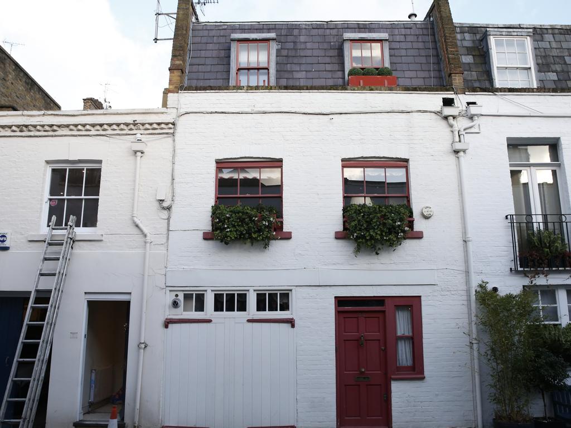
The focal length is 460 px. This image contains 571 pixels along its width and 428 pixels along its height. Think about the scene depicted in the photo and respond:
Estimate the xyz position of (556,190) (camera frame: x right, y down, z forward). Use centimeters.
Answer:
(602, -53, 1023)

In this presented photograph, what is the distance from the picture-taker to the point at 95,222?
985 cm

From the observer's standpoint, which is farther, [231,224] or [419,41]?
[419,41]

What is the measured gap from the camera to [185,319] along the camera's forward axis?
30.0 feet

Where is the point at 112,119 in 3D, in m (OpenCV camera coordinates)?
(-3.76, -2.05, 9.98)

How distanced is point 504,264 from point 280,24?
7.76m

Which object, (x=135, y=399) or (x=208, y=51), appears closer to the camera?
(x=135, y=399)

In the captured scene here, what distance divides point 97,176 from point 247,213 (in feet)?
11.9

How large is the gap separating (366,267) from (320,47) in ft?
18.2

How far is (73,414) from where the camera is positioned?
29.0ft

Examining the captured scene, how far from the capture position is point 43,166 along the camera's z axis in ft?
32.7

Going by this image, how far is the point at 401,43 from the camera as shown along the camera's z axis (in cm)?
1126

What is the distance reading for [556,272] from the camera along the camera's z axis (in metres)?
9.41

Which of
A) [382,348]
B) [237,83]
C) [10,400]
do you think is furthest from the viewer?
[237,83]

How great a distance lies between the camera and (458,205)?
9.66 metres

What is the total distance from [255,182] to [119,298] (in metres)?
3.68

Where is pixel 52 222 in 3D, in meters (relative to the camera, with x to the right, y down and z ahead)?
(-4.75, 0.17, 9.39)

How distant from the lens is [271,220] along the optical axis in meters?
9.21

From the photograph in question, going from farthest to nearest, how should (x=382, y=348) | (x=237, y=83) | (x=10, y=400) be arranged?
(x=237, y=83) > (x=382, y=348) > (x=10, y=400)

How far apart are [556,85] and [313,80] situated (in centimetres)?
565

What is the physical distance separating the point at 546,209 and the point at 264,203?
245 inches

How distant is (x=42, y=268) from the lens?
9.29 metres

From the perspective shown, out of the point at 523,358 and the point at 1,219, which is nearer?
the point at 523,358
